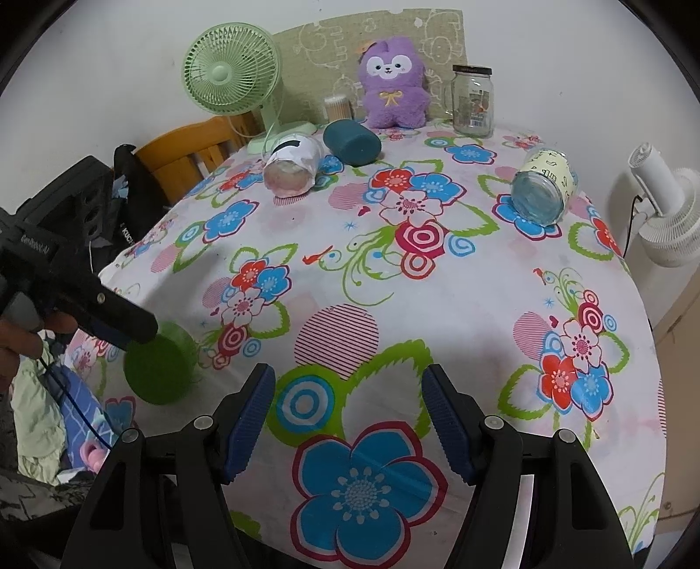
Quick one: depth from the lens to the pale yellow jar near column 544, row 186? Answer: Roughly 0.185 m
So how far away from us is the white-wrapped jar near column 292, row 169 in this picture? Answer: Roughly 0.287 m
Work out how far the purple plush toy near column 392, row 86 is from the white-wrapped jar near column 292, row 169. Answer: Roughly 0.316 m
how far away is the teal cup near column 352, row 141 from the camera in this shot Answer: Roughly 0.325 m
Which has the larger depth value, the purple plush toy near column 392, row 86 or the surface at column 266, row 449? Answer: The purple plush toy near column 392, row 86
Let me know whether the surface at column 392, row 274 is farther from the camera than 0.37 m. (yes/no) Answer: No
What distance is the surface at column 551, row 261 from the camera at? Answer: Roughly 0.189 m
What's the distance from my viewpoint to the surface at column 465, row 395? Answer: Roughly 0.090 m
